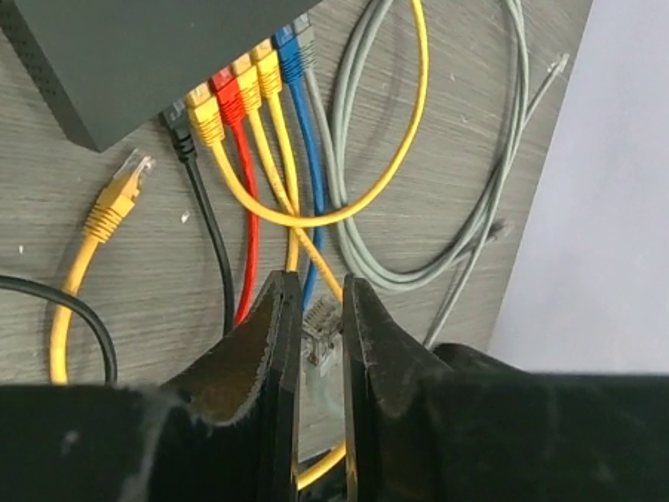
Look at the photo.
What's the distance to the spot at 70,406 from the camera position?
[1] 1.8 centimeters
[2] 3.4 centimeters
2
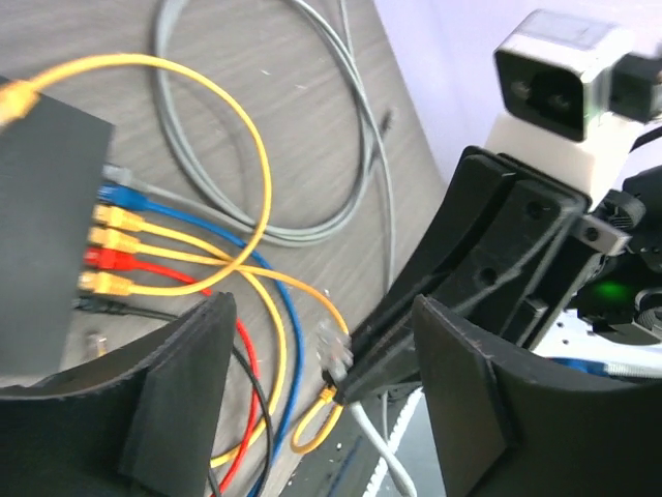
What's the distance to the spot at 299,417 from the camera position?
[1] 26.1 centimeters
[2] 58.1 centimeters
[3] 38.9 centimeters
3
